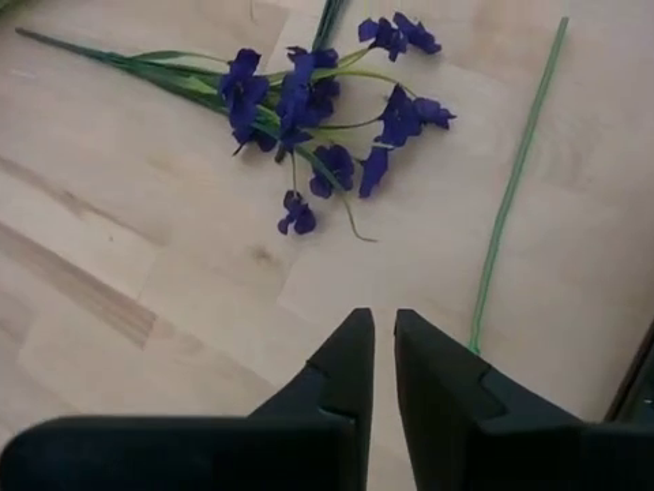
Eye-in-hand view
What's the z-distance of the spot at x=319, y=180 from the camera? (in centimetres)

About 29.1 cm.

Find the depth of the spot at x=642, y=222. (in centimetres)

About 24.0 cm.

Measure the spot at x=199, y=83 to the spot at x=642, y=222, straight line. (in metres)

About 0.298 m.

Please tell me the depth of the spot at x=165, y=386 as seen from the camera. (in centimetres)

About 31.8 cm.

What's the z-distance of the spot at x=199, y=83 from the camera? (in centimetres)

About 31.9 cm.

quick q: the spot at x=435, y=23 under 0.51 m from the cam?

Yes.

